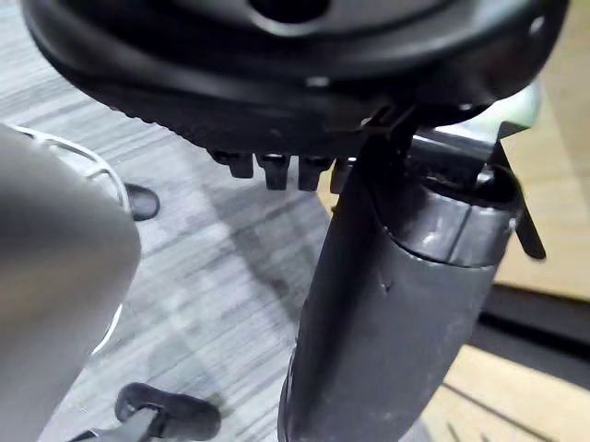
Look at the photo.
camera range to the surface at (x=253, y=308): 599 millimetres
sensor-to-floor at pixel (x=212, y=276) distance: 577 millimetres
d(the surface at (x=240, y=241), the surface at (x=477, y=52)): 577 millimetres
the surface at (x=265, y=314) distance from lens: 605 millimetres
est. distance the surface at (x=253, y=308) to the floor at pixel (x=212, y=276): 113 millimetres
